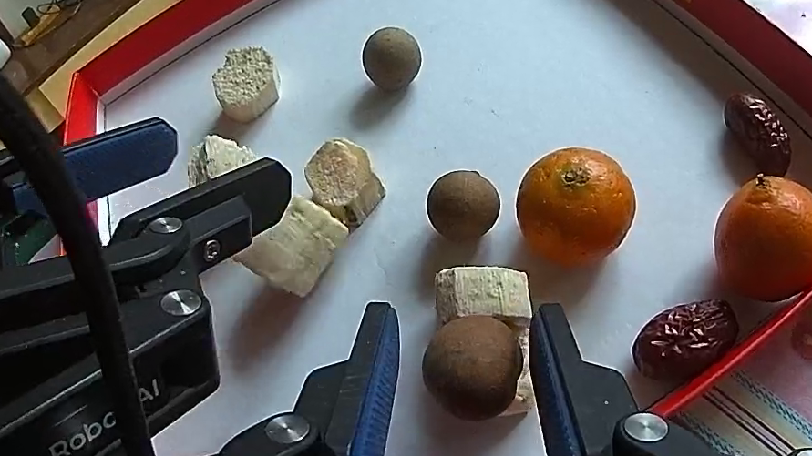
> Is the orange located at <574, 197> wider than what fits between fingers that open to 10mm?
yes
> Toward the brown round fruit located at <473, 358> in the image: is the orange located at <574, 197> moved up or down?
down
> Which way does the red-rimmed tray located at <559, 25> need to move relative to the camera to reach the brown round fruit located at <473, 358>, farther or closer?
closer
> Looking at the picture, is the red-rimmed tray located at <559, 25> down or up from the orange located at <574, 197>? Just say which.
up
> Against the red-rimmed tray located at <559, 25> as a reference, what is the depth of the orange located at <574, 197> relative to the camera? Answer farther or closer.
closer
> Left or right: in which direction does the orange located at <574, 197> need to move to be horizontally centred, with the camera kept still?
left
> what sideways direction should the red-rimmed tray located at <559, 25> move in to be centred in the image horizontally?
left
